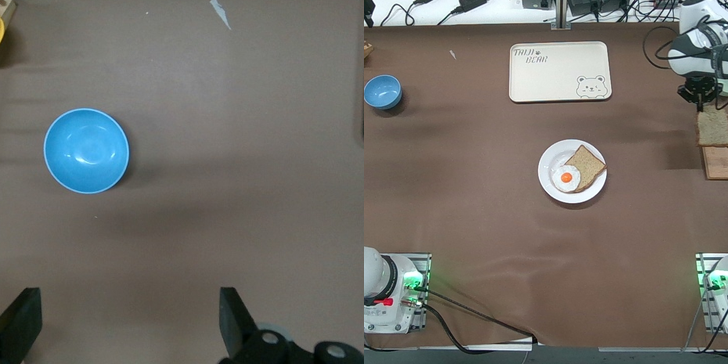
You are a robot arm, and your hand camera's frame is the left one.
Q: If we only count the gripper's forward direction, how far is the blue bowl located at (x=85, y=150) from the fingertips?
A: About 35.4 cm, forward only.
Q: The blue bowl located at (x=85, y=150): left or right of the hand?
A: Left, as far as I can tell.
